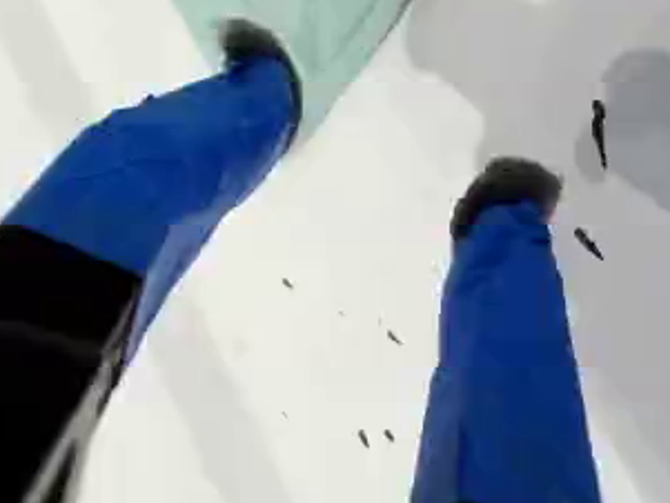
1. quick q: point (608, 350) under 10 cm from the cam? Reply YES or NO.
NO
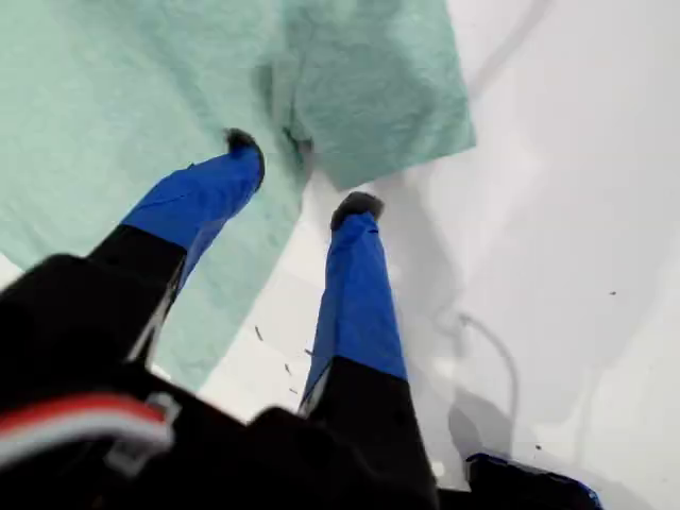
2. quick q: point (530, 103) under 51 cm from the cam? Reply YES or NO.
YES
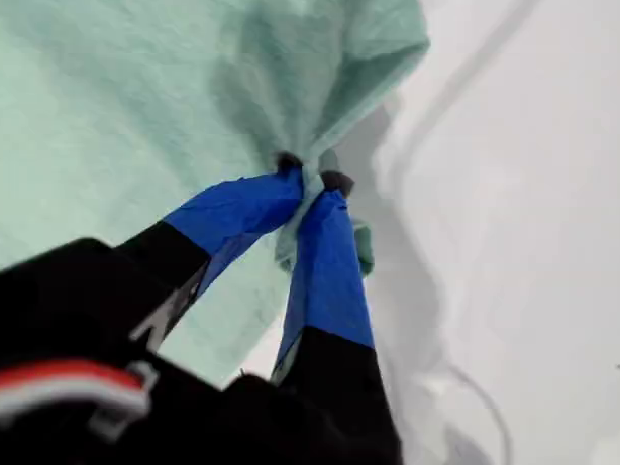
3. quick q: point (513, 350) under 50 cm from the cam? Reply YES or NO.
YES
